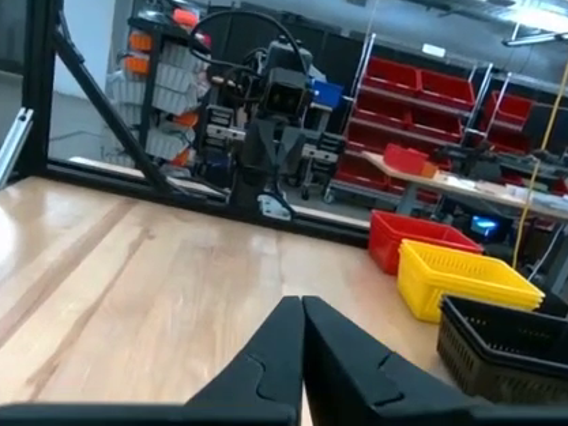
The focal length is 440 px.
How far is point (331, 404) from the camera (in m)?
0.08
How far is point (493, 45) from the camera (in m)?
4.54
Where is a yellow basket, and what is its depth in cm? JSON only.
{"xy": [450, 278], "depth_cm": 51.1}
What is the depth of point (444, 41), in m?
4.53
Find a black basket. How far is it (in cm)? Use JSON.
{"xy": [492, 357], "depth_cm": 36.8}
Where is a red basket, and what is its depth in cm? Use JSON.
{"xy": [388, 76], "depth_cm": 414.2}
